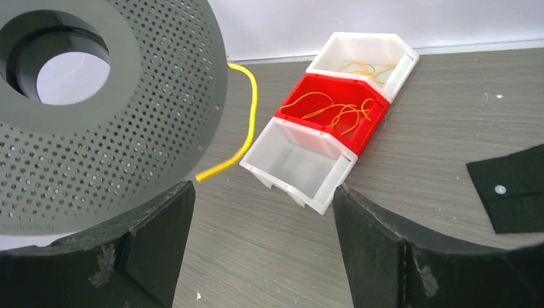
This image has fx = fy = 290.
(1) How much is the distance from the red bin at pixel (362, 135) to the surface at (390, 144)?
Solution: 5.6 cm
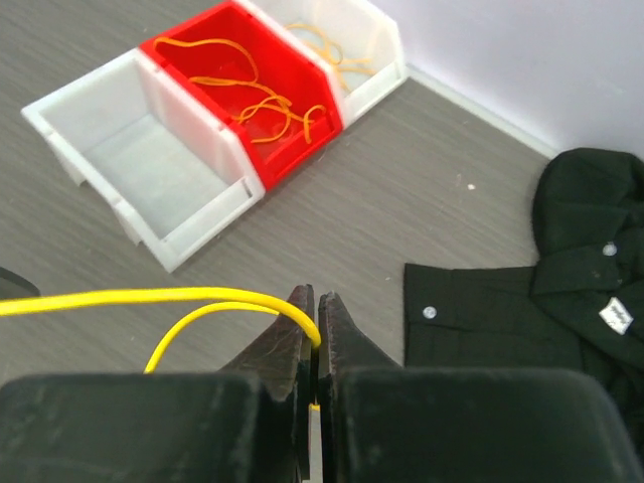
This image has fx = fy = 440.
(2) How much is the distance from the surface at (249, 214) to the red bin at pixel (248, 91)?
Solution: 16.0 cm
